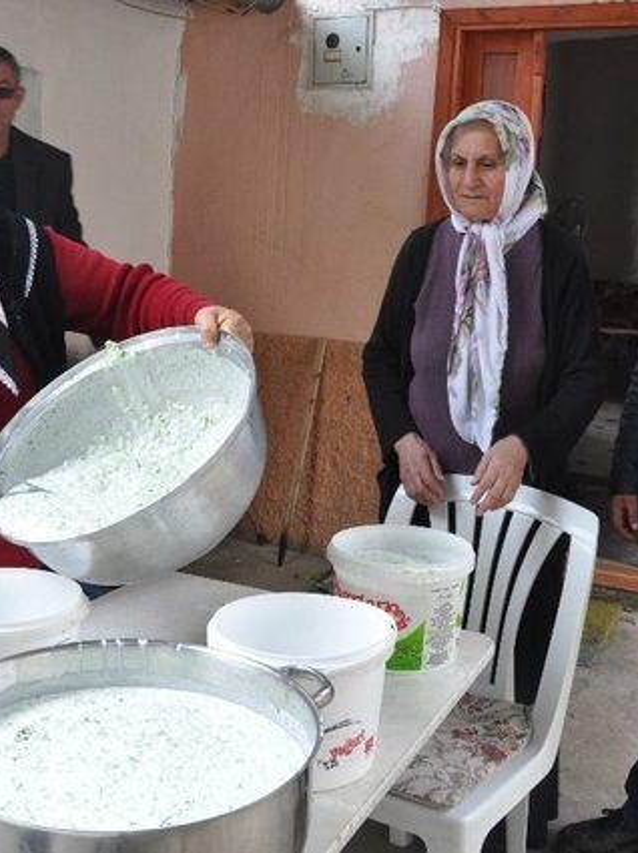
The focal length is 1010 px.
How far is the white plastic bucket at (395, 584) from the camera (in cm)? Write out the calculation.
Edge pixels: (326, 558), (475, 558)
Real size: about 20.8 cm
Size in the image = 475 - 326 = 149 px
Distance from the camera = focal length * real size / size in the image = 1010 * 20.8 / 149 = 141.0 cm
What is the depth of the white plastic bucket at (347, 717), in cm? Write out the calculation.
Edge pixels: (313, 593), (314, 791)
Real size: about 22.8 cm
Size in the image = sqrt((314 - 313)^2 + (791 - 593)^2) = 198 px
Distance from the camera = focal length * real size / size in the image = 1010 * 22.8 / 198 = 116.3 cm
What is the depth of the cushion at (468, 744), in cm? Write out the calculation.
Edge pixels: (510, 701), (427, 807)
Real size: about 24.4 cm
Size in the image = sqrt((510 - 427)^2 + (807 - 701)^2) = 135 px
Distance from the camera = focal length * real size / size in the image = 1010 * 24.4 / 135 = 182.5 cm
